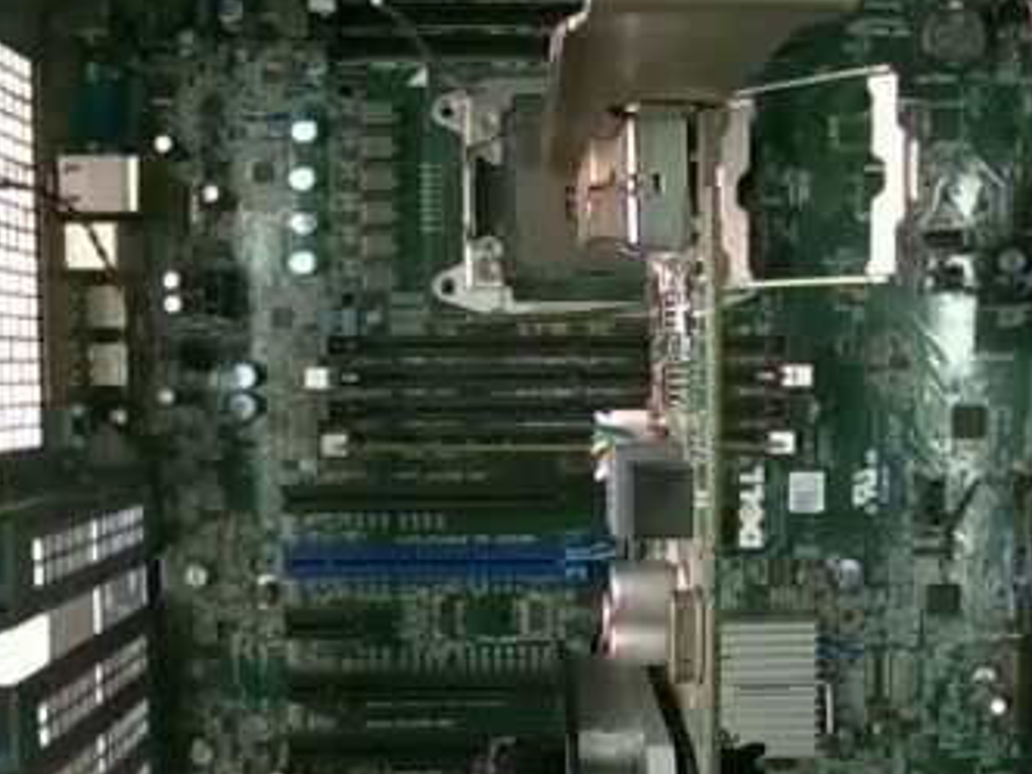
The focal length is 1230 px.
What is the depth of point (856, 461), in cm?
39.7
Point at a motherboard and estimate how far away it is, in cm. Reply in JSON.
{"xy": [383, 362], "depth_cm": 39.1}
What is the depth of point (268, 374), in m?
0.393
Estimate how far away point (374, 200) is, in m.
0.388
